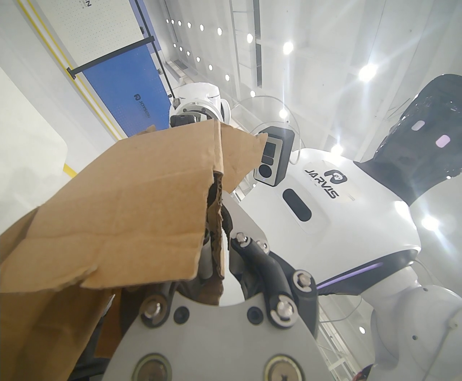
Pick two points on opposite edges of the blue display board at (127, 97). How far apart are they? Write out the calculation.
Actual size ≈ 87.0 cm
Endpoints: (106, 106), (162, 83)
Size in the image = sqrt((162 - 106)^2 + (106 - 83)^2) = 61 px
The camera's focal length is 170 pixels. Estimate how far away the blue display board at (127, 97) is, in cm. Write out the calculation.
Depth = focal length * actual size / size in the image = 170 * 87.0 / 61 = 242.5 cm
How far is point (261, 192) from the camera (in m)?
0.364
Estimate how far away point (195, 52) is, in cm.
624.1
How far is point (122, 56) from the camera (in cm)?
206.6
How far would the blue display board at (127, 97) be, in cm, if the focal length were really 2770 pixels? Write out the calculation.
Depth = focal length * actual size / size in the image = 2770 * 87.0 / 61 = 3950.7 cm
